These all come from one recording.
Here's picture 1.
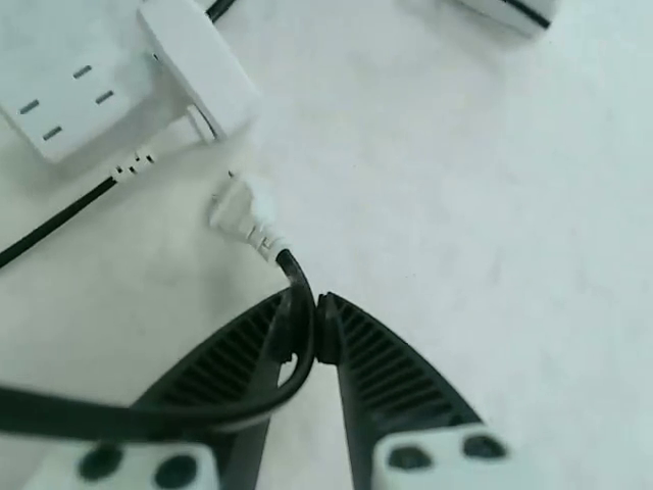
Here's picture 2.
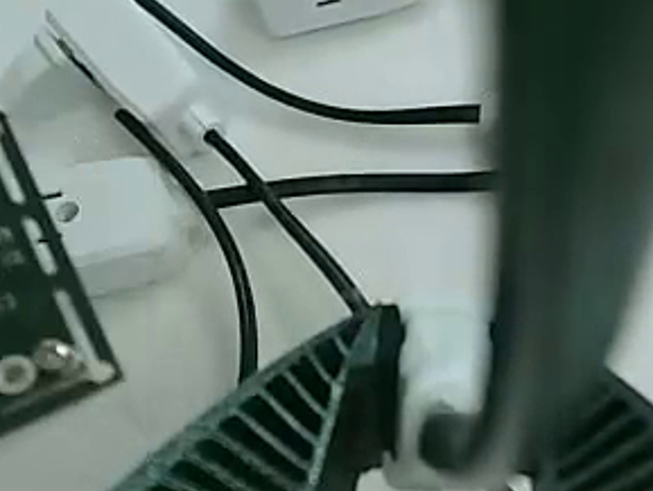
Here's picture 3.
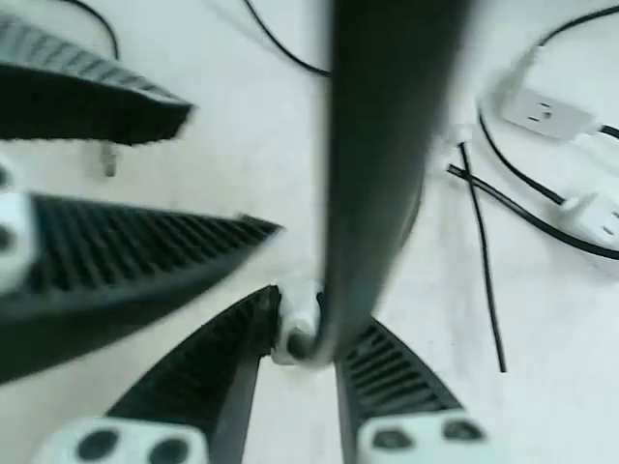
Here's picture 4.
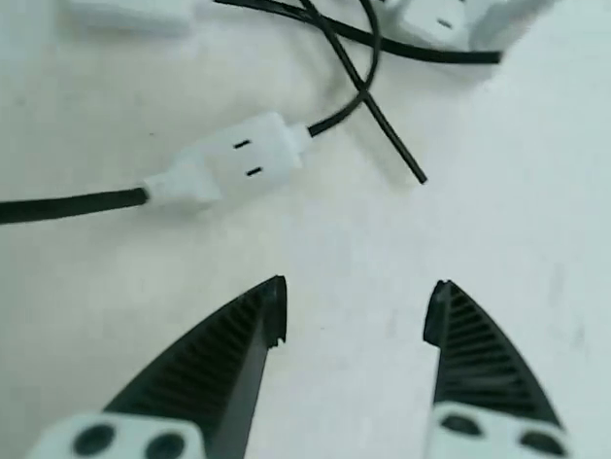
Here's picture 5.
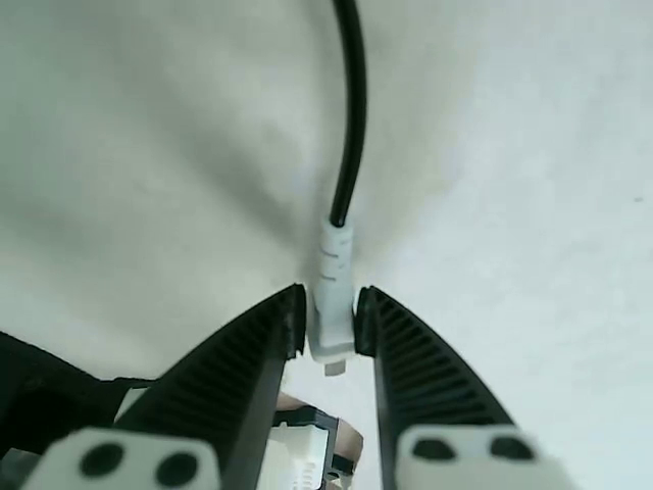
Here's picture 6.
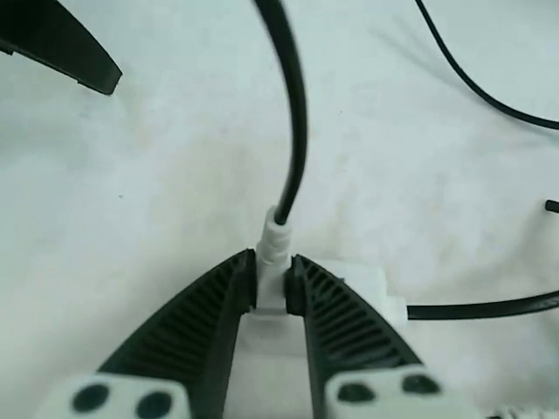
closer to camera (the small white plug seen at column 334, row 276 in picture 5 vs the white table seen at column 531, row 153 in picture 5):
The white table.
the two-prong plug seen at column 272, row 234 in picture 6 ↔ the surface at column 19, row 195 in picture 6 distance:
124 millimetres.
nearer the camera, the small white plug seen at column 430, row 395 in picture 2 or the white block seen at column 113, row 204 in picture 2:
The small white plug.
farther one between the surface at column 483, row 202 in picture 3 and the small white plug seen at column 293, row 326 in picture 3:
The surface at column 483, row 202 in picture 3.
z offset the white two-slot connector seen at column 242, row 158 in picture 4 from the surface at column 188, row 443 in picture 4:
110 millimetres.
